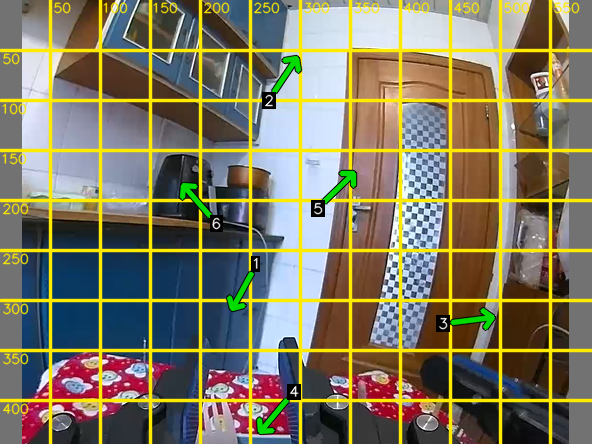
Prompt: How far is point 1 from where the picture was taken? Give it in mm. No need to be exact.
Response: Approximately 1227 millimeters.

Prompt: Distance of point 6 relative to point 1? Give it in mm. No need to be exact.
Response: Approximately 562 millimeters.

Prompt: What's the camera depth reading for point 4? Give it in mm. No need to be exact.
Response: Approximately 278 millimeters.

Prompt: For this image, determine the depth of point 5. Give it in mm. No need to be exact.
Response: Approximately 1521 millimeters.

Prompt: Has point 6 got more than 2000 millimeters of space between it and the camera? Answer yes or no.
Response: No.

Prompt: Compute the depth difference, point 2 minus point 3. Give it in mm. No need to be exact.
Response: Approximately 490 millimeters.

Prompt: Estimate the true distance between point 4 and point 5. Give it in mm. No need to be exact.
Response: Approximately 1377 millimeters.

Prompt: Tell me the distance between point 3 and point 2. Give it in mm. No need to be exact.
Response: Approximately 1785 millimeters.

